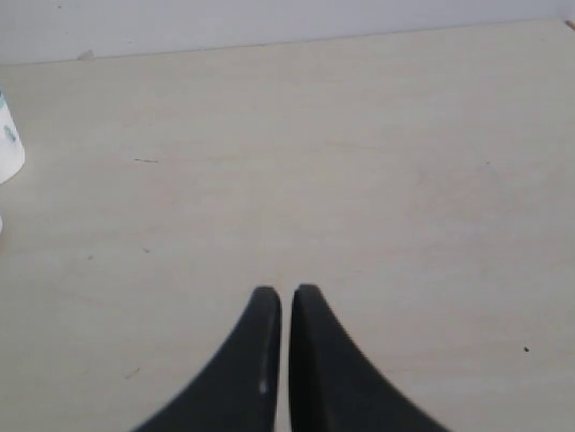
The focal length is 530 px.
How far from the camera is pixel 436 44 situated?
612 mm

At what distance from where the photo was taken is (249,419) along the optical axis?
0.227 ft

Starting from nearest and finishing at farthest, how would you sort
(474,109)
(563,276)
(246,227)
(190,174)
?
(563,276), (246,227), (190,174), (474,109)

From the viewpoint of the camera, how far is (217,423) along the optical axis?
0.068 metres

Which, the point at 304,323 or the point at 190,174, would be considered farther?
the point at 190,174

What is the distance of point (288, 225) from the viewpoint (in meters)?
0.390

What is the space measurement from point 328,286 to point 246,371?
0.864 feet

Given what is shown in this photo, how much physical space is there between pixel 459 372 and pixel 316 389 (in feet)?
0.780

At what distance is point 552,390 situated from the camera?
0.280 meters

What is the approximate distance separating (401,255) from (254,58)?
1.173 ft

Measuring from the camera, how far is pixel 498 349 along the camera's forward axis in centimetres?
30.0

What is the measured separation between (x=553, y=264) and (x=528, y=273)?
0.062 feet

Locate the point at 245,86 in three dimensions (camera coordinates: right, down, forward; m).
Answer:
(-0.046, -0.142, 0.566)

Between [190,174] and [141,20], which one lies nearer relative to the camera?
[190,174]

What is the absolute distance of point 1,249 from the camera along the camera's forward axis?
1.289 feet

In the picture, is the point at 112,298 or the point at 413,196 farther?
the point at 413,196

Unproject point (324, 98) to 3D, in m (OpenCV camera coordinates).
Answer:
(0.038, -0.120, 0.533)

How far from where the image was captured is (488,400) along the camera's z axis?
10.96 inches

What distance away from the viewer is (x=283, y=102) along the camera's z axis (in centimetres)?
53.3

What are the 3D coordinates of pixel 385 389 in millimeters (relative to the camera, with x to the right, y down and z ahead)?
(14, 25, 78)

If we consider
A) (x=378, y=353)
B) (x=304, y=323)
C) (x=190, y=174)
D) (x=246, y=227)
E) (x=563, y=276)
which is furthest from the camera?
(x=190, y=174)

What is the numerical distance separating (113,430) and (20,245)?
179mm

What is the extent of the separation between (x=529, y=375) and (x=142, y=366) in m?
0.212
